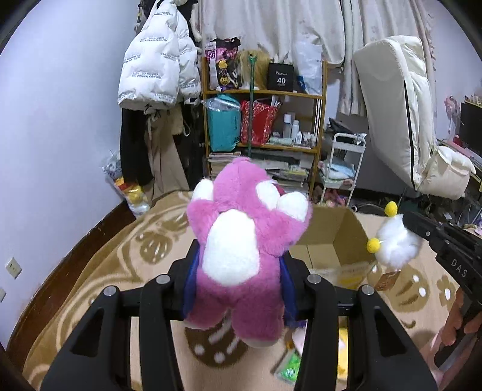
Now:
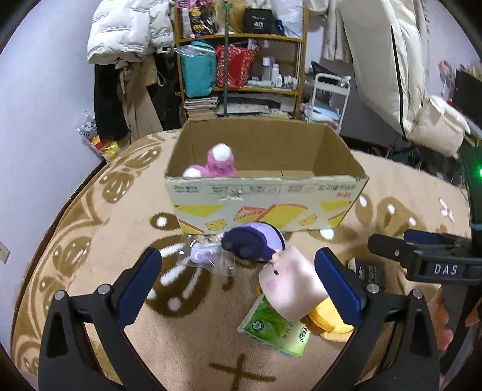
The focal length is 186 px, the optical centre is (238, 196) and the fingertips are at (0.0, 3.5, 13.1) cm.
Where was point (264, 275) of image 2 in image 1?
[297, 336]
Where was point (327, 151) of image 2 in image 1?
[346, 230]
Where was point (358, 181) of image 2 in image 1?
[371, 263]
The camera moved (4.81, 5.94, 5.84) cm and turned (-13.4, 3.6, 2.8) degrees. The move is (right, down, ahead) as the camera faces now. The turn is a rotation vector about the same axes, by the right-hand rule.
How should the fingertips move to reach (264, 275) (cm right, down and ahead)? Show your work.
Same point in image 1: (297, 336)
Lens distortion: too large to triangulate
Depth by eye ≈ 17.3 cm
Right of the camera ≈ 2.6 cm
Down from the camera ≈ 8.0 cm
From the fingertips = (right, down, depth) - fingertips = (2.6, 8.0, 17.3) - (0.0, 3.5, 13.1) = (2.6, 4.5, 4.2) cm
If I closed now, would that point be between the fingertips? no
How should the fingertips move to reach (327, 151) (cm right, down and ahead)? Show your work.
Same point in image 1: (346, 230)
Lens distortion: too large to triangulate
Depth by eye ≈ 30.0 cm
Right of the camera ≈ 15.9 cm
Down from the camera ≈ -8.1 cm
From the fingertips = (right, down, depth) - fingertips = (15.9, -8.1, 30.0) - (0.0, 3.5, 13.1) = (15.9, -11.6, 16.9) cm
If I closed now, would that point be between the fingertips? no
